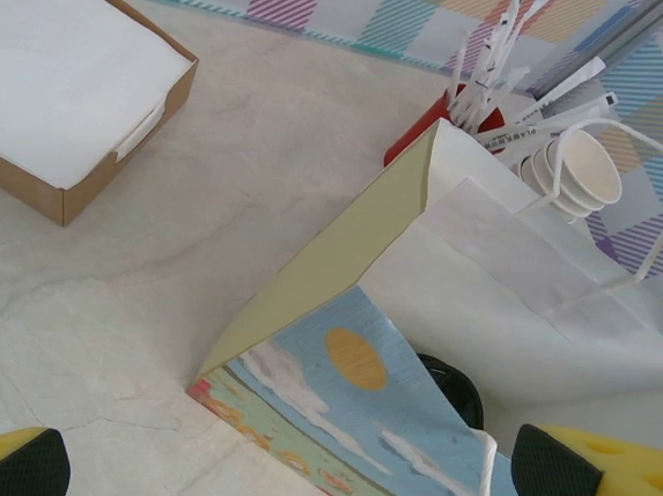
Q: distance from camera to the printed paper bag located at 311,372 in mm? Roughly is fine. Number only.
A: 208
Q: how far left or right do the fingers have to go to be in line with the printed paper bag located at 311,372
(in mm) Roughly is fine.
A: right by 11
